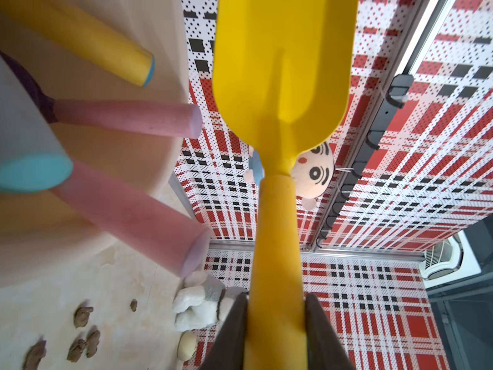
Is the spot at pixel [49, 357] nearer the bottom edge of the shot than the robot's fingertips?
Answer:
Yes
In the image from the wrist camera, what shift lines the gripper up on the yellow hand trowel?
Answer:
Right: 0.2 inches / up: 4.1 inches
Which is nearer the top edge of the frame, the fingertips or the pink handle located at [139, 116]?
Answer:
The pink handle located at [139, 116]
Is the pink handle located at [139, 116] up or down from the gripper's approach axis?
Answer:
Up
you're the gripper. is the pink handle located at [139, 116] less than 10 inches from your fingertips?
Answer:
Yes
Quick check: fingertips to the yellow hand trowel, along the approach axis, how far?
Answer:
4.1 inches
